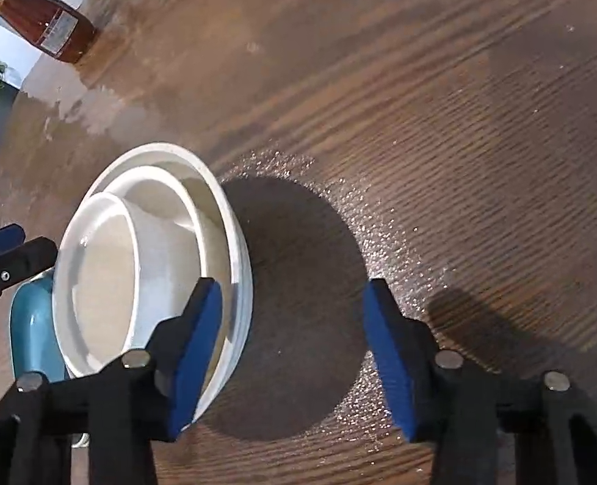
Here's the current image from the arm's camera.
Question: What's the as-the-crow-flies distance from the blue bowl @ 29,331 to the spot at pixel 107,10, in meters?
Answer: Approximately 0.433 meters

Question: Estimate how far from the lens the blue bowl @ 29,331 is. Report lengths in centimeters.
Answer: Approximately 28.6 centimeters

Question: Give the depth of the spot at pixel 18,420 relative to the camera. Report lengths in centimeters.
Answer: Approximately 5.7 centimeters

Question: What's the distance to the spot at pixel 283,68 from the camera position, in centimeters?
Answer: Approximately 21.3 centimeters

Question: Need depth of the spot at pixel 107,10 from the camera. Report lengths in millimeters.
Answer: Approximately 407 millimeters

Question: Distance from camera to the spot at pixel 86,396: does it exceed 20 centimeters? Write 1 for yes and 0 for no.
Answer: 0

